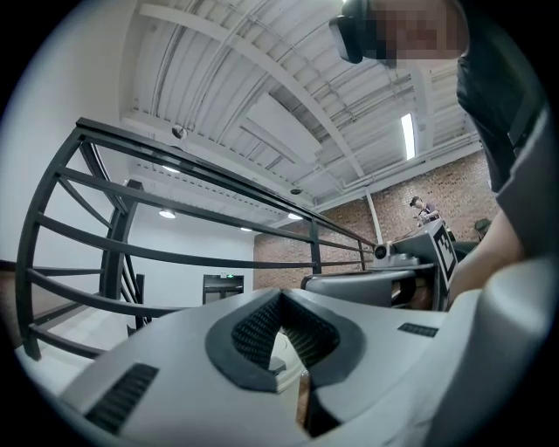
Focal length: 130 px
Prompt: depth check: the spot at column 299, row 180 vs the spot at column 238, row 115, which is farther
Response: The farther one is the spot at column 299, row 180.

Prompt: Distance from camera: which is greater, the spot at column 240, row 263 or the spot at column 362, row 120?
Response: The spot at column 362, row 120.

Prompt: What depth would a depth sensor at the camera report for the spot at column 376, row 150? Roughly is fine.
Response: Looks like 2.8 m.

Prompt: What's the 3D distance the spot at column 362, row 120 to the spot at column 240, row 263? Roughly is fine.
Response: Looks like 3.4 m.

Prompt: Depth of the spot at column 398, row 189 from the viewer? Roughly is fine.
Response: It's roughly 3.2 m from the lens.

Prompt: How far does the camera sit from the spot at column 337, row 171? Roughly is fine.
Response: Roughly 3.6 m.

